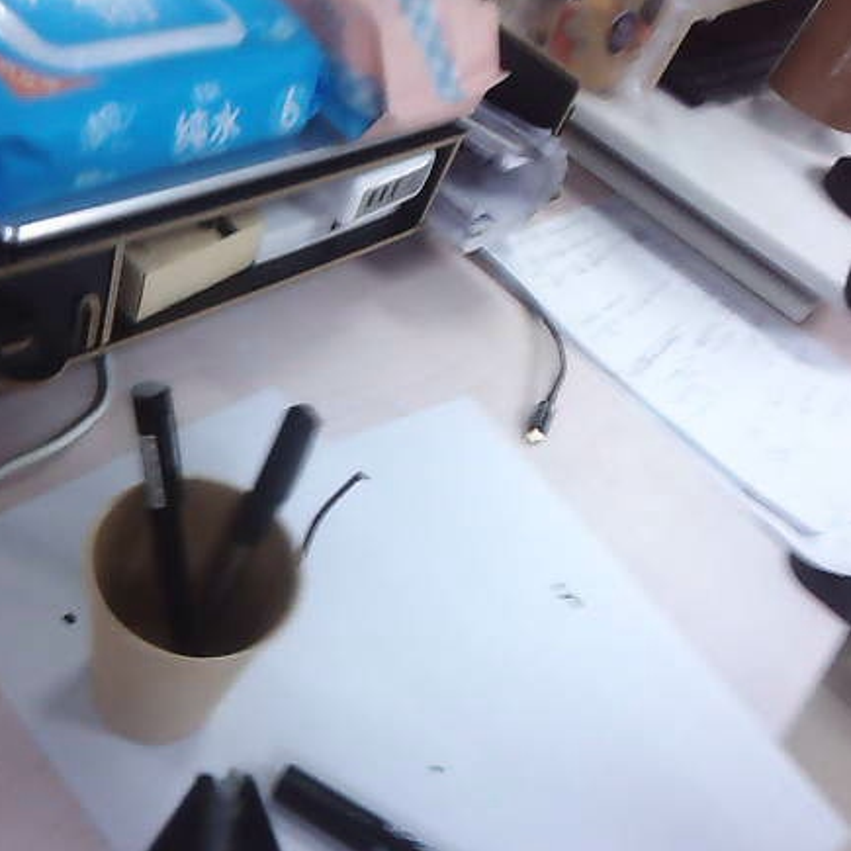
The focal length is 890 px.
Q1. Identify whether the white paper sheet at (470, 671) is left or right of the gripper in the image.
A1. right

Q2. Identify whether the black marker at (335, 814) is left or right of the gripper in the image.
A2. right

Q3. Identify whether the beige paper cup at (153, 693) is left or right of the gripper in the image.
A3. left

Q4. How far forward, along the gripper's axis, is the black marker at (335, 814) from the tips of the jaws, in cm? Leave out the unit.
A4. 16.8

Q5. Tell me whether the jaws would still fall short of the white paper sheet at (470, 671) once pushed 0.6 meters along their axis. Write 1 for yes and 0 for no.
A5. 0

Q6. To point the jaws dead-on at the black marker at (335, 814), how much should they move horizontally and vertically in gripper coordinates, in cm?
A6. 1.5 to the right, 21.1 down

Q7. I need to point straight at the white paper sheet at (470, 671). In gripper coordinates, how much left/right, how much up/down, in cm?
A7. 7.9 to the right, 21.4 down

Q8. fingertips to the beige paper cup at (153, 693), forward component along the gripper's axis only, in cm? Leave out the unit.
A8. 16.4

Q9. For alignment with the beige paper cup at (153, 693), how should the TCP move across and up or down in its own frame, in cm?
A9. 4.9 to the left, 14.4 down

